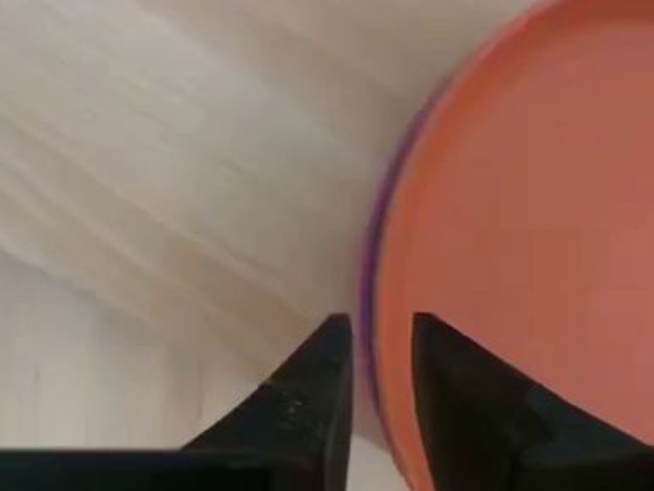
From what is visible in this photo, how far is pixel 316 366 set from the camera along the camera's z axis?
0.262ft

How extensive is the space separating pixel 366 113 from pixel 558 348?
9.8 cm

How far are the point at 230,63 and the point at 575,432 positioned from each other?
0.15m

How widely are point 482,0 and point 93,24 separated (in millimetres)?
132

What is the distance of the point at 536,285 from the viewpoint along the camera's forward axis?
0.17 metres

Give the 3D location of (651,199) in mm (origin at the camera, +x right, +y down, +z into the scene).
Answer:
(105, -15, 174)

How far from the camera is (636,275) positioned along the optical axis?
6.87 inches

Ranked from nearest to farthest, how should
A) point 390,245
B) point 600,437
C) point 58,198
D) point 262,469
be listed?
point 262,469 → point 600,437 → point 390,245 → point 58,198

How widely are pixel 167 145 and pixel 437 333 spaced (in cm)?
11.5

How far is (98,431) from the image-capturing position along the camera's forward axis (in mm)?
212

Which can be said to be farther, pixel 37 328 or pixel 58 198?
pixel 37 328

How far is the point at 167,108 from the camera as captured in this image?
0.566 ft

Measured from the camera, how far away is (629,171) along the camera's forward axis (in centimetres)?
17.1

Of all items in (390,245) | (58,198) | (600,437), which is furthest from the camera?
(58,198)

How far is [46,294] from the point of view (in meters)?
0.21

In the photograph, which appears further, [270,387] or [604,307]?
[604,307]

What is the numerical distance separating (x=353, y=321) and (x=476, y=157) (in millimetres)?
67

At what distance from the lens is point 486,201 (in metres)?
0.16

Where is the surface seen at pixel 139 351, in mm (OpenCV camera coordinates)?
(-74, 42, 215)

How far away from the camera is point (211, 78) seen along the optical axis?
17.5cm

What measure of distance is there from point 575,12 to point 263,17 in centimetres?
9.5

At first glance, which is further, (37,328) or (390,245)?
(37,328)

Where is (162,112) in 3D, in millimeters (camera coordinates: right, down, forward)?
(-52, -42, 172)
